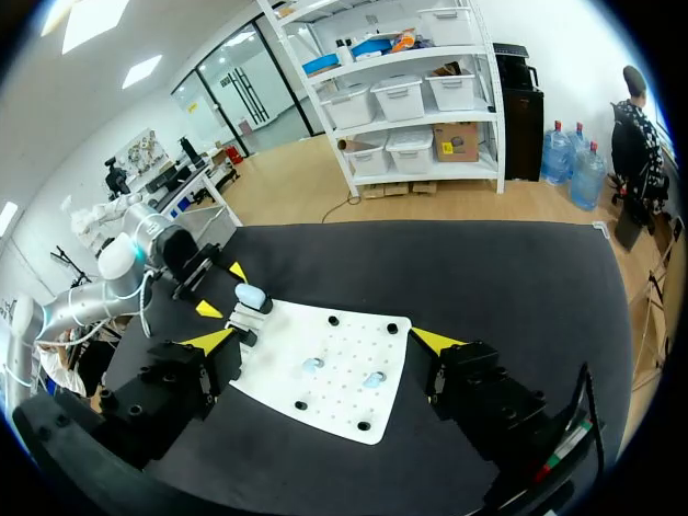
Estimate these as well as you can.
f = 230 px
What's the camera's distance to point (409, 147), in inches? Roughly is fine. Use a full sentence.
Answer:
Point (409, 147) sits 52 inches from the camera.
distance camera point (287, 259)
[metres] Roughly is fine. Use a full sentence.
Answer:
From where the picture was taken, point (287, 259) is about 0.43 metres away.
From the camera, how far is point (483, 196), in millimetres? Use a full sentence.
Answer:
Point (483, 196) has a depth from the camera of 1359 millimetres.
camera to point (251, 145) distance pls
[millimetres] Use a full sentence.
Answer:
The distance from the camera to point (251, 145) is 3857 millimetres.
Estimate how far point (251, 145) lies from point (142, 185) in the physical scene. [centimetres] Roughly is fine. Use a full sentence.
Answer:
In the real scene, point (142, 185) and point (251, 145) are separated by 228 centimetres, point to point.
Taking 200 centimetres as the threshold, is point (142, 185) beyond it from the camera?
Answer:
yep
